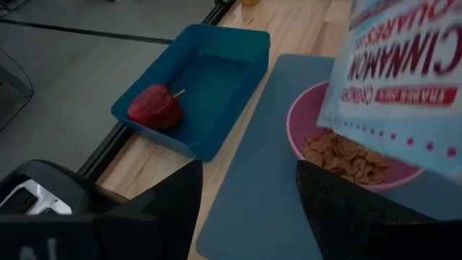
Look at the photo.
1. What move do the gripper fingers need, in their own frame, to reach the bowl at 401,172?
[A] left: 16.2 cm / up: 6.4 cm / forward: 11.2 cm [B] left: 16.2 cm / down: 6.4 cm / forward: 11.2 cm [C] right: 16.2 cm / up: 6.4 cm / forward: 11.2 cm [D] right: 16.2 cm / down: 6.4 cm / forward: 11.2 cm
D
